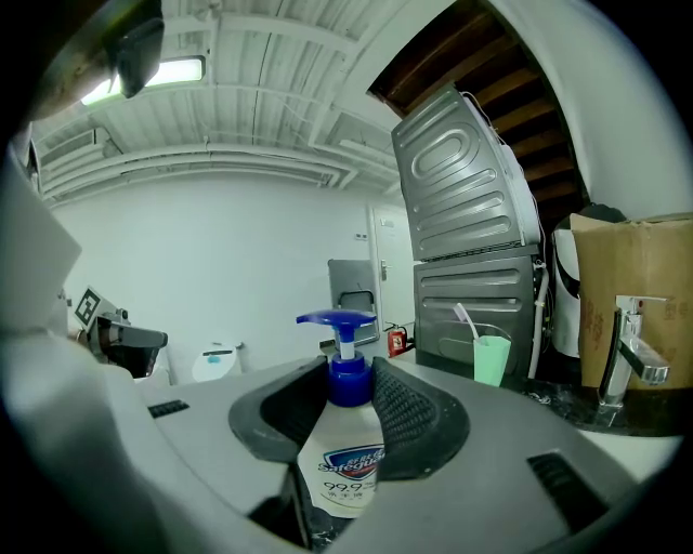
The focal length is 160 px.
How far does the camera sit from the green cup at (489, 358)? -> About 22 centimeters
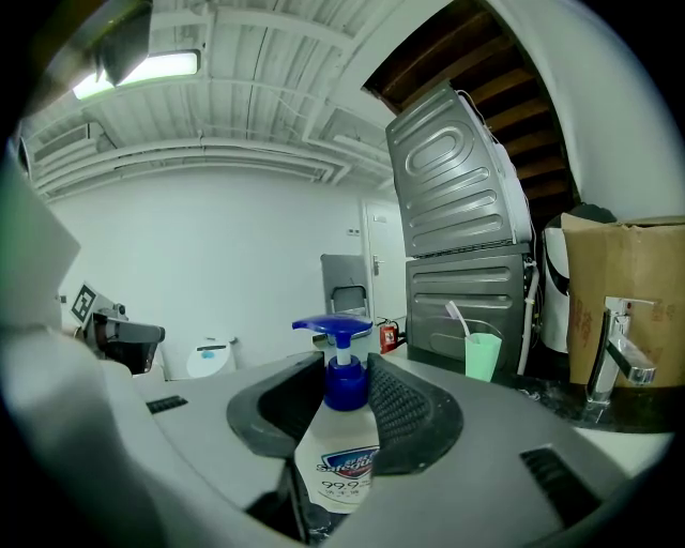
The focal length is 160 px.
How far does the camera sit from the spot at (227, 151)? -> About 130 centimeters
